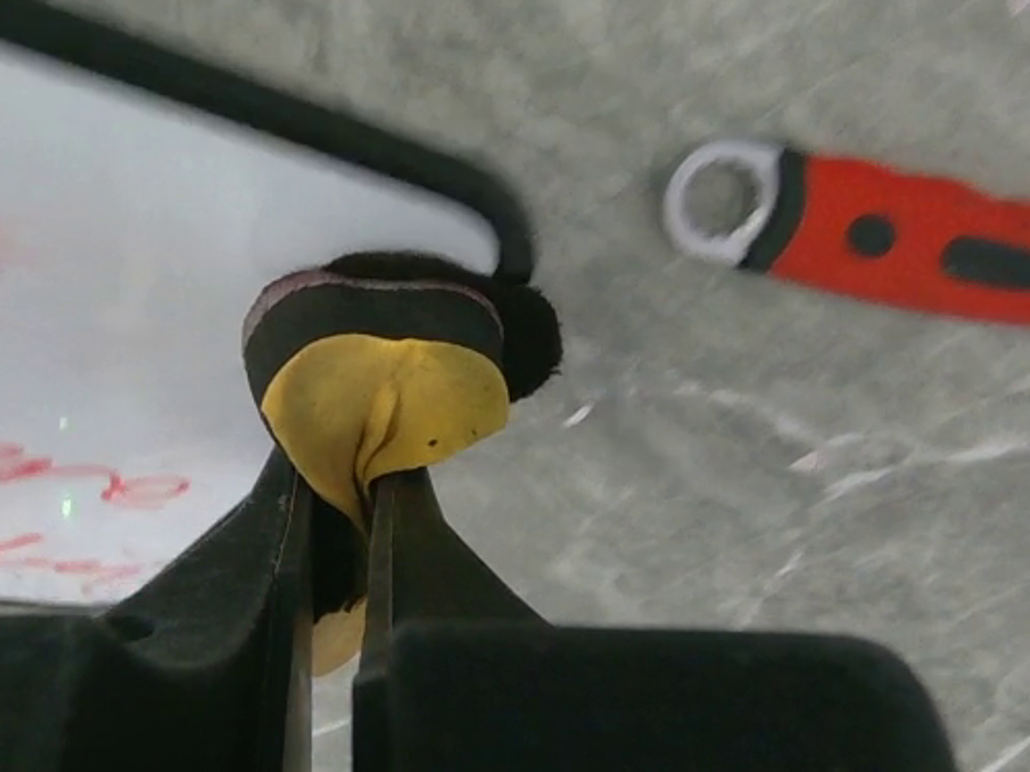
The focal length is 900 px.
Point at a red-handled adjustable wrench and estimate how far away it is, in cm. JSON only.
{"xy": [867, 232], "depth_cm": 22.9}
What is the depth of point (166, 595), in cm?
8.2
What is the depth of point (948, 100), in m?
0.23
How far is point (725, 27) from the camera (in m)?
0.22
